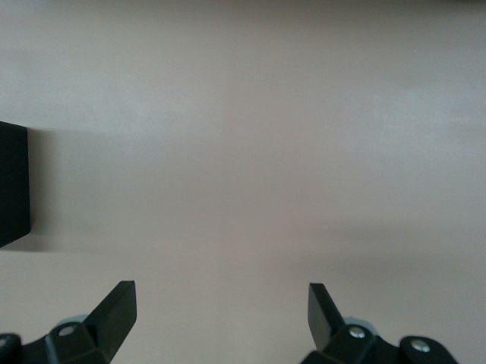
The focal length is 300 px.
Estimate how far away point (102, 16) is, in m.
0.556
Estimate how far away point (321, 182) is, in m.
0.584
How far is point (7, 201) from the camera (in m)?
0.526
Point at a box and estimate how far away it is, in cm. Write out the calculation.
Position in the image: (13, 186)
Edges: (15, 124), (15, 240)
Size in the image = 240 - 124 = 116 px
Actual size ≈ 21.7 cm
Distance from the camera = focal length × actual size / size in the image = 300 × 21.7 / 116 = 56.1 cm
